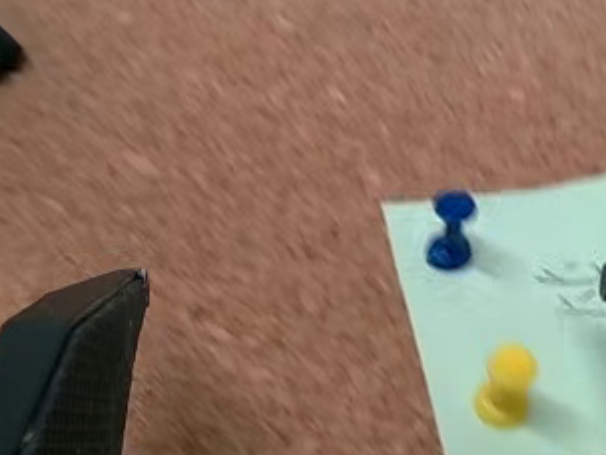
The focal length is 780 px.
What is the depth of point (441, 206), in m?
0.124
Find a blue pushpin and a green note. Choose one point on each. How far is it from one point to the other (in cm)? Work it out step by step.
Blue pushpin: at (449, 232), depth ~ 12.6 cm
Green note: at (589, 362), depth ~ 11.7 cm
Offset across the image ~ 2.7 cm
Depth offset = 12.6 - 11.7 = 0.9 cm
Distance = sqrt(offset across the image**2 + depth offset**2) = sqrt(2.7**2 + 0.9**2) = 2.8 cm
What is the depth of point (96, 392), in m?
0.081
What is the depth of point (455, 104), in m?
0.154
